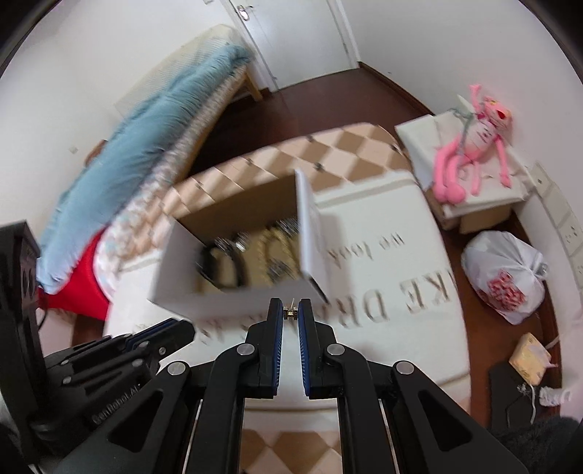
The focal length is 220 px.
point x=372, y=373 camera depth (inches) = 2.6
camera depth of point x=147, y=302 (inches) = 12.2
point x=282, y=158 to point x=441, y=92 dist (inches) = 36.4
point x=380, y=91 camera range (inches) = 48.6
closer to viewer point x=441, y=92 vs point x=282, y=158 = point x=282, y=158
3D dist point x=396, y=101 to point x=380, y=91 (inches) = 8.3
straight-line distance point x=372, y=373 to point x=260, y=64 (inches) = 94.4
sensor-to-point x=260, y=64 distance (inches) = 63.6
